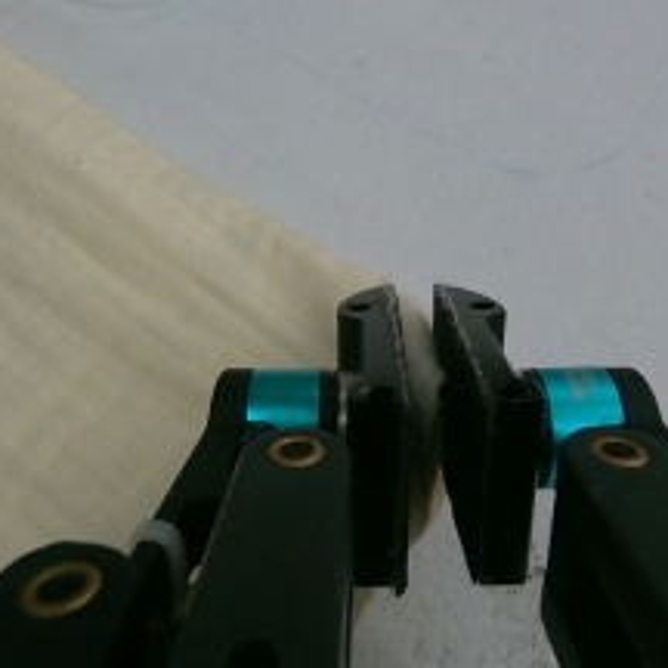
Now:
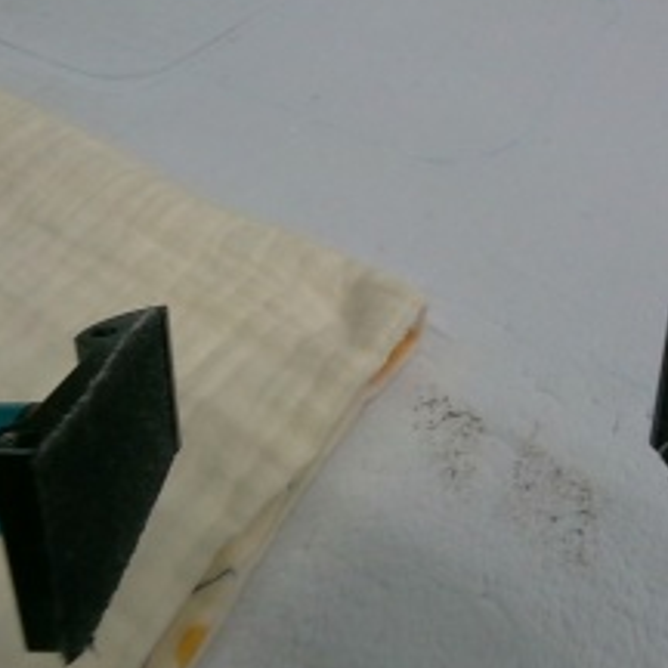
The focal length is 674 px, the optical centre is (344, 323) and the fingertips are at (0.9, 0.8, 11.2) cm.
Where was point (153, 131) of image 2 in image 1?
[143, 85]
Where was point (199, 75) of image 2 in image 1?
[209, 13]
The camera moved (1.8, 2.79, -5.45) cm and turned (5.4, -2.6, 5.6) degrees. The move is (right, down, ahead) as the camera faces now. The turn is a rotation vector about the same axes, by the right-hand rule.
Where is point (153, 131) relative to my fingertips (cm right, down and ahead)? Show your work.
Same point in image 1: (143, 85)
Lens distortion: small
Without the rotation = (143, 85) rotated by (-5.4, 2.6, -5.6) degrees = (162, 175)
Parallax in y = 175 − 131 = 44 px
Pixels from centre = 175 − 323 = -148 px
Depth = (focal length × move down − pixels from centre × move ahead) ÷ parallax = (674 × 2.79 − (-148) × (-5.45)) ÷ 44 = (1880.46 − 806.6) ÷ 44 = 1073.86 ÷ 44 = 24.4 cm
Right of the camera = (x − centre x) × depth ÷ focal length = (153 − 344) × 24.4 ÷ 674 = -6.9 cm
Down from the camera = (y − centre y) × depth ÷ focal length = (131 − 323) × 24.4 ÷ 674 = -7.0 cm
Offset = (right, down, depth) − fingertips = (-6.9, -7.0, 24.4) − (0.9, 0.8, 11.2) = (-7.8, -7.8, 13.2) cm
Would closing now pinch that exact spot? no
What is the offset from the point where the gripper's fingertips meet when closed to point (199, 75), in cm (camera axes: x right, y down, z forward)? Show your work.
Same point in image 1: (209, 13)
Lens distortion: small
Without the rotation = (209, 13) rotated by (-5.4, 2.6, -5.6) degrees = (220, 101)
Parallax in y = 101 − 75 = 26 px
Pixels from centre = 101 − 323 = -222 px
Depth = (focal length × move down − pixels from centre × move ahead) ÷ parallax = (674 × 2.79 − (-222) × (-5.45)) ÷ 26 = (1880.46 − 1209.9) ÷ 26 = 670.56 ÷ 26 = 25.8 cm
Right of the camera = (x − centre x) × depth ÷ focal length = (199 − 344) × 25.8 ÷ 674 = -5.6 cm
Down from the camera = (y − centre y) × depth ÷ focal length = (75 − 323) × 25.8 ÷ 674 = -9.5 cm
Offset = (right, down, depth) − fingertips = (-5.6, -9.5, 25.8) − (0.9, 0.8, 11.2) = (-6.5, -10.3, 14.6) cm
Would closing now pinch that exact spot? no
